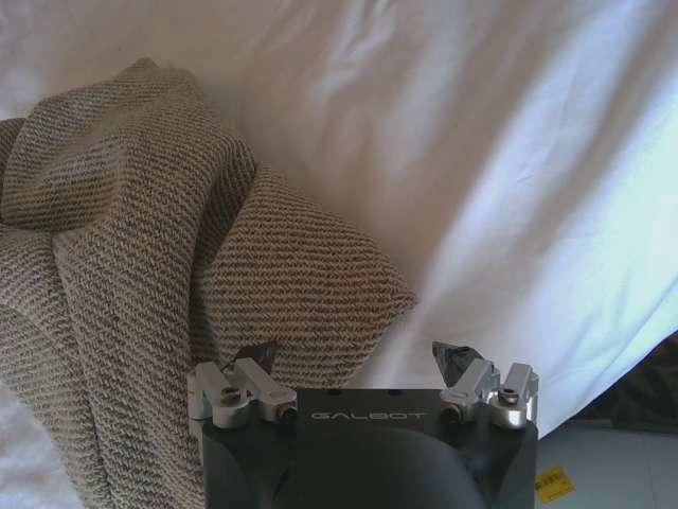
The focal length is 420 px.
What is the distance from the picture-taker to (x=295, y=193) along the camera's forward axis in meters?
0.264

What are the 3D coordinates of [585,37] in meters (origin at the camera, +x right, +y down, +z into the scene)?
(0.135, -0.118, 0.221)

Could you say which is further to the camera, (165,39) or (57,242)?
(165,39)

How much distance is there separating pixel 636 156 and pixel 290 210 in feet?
0.595

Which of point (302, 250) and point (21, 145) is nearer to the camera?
point (302, 250)

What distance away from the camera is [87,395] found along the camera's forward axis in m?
0.223

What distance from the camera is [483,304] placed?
0.231 m

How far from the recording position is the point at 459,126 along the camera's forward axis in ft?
0.816

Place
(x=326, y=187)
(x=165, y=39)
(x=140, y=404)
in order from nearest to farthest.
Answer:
(x=140, y=404) < (x=326, y=187) < (x=165, y=39)

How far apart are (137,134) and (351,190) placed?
0.144 m

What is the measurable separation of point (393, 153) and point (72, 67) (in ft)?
1.779

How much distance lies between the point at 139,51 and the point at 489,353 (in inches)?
20.18

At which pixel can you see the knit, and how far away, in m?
[160,212], 0.234 m

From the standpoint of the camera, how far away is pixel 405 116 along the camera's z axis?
27.2 centimetres

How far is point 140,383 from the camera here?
0.708ft

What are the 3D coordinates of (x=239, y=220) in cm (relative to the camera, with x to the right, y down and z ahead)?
(-5.5, -2.2, 24.4)

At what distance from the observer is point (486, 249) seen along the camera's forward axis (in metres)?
0.230

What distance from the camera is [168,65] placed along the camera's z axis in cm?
44.9
